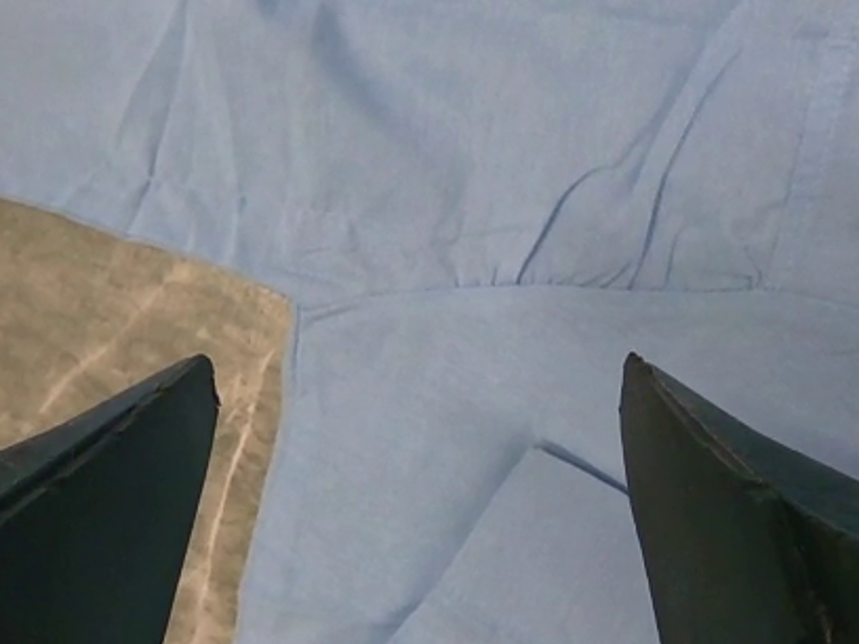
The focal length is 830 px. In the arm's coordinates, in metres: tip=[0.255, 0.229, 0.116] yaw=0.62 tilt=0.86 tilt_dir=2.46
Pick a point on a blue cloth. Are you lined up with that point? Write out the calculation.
Blue cloth: at (693, 72)
Where the gripper would land if it went straight down: (533, 320)
Offset right in the image ≈ 0.046 m
Offset up in the image ≈ 0.071 m
Image right, in the arm's axes = (cos(yaw), sin(yaw)) = (cos(0.62), sin(0.62)) = (0.814, 0.581)
Image up, in the arm's axes = (-sin(yaw), cos(yaw)) = (-0.581, 0.814)
Move = offset right × image right + offset up × image up = 0.046 × (0.814, 0.581) + 0.071 × (-0.581, 0.814) = (-0.004, 0.085) m
Goal = tip + move = (0.255, 0.229) + (-0.004, 0.085) = (0.251, 0.314) m
Length of the move = √((-0.004)² + 0.085²) = 0.085 m
Lined up (within 0.02 m)? 0.085 ≥ 0.02, so no
